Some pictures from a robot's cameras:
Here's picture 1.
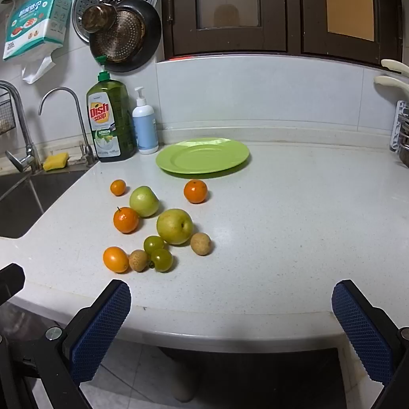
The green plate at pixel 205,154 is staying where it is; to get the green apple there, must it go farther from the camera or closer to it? Farther
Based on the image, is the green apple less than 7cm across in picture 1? Yes
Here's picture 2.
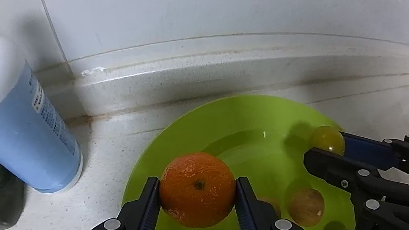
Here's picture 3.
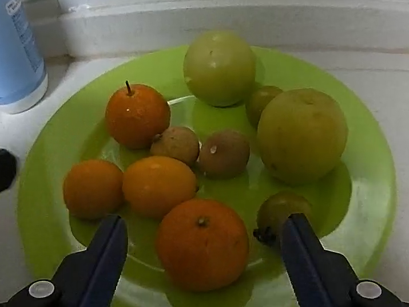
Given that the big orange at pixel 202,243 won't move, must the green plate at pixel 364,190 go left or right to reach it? Left
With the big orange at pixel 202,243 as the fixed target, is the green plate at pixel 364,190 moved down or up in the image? Down
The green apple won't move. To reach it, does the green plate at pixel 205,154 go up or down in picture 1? Down
